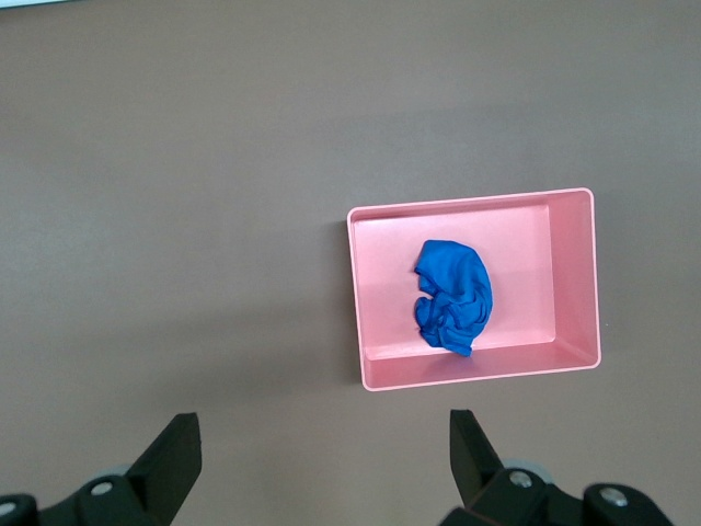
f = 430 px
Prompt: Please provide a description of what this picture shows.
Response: The picture shows a crumpled blue cloth inside a pink rectangular bin on a plain grey surface, with two dark gripper fingers visible at the bottom edge.

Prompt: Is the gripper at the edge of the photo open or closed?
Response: The gripper is open.

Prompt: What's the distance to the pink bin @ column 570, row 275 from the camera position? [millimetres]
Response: 611 mm

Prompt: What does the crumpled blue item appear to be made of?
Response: It appears to be made of fabric.

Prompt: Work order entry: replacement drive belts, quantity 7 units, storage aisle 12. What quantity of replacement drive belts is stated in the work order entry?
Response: The stated quantity is 7 units.

